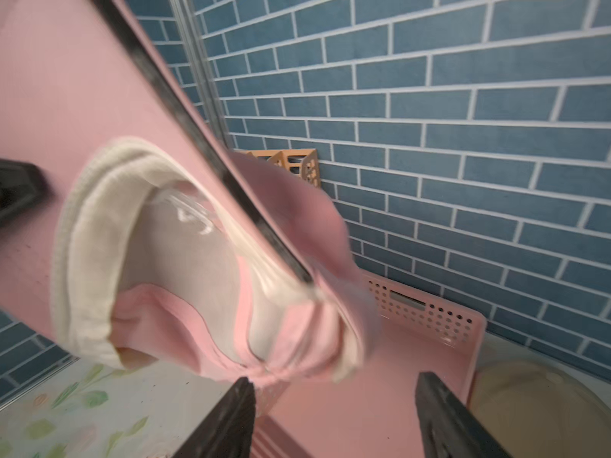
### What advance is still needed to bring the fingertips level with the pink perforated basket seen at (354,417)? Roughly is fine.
The pink perforated basket seen at (354,417): 17 centimeters.

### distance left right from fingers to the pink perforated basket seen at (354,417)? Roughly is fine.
Roughly 4 centimeters to the right.

